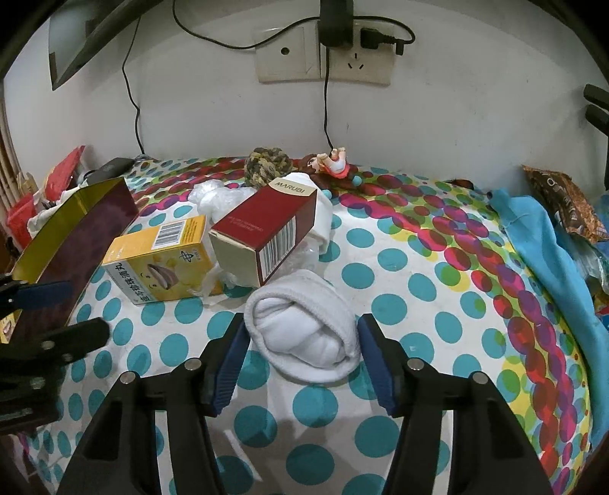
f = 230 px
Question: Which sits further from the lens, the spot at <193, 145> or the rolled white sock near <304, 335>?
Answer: the spot at <193, 145>

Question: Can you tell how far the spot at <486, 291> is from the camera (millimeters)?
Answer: 149 mm

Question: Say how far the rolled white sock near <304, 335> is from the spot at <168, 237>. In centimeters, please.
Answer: 10.6 cm

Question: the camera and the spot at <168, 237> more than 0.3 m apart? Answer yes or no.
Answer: no

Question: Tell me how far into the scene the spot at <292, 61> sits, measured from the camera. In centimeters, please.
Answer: 21.7 cm

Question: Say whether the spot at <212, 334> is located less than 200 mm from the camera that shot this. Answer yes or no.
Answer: yes

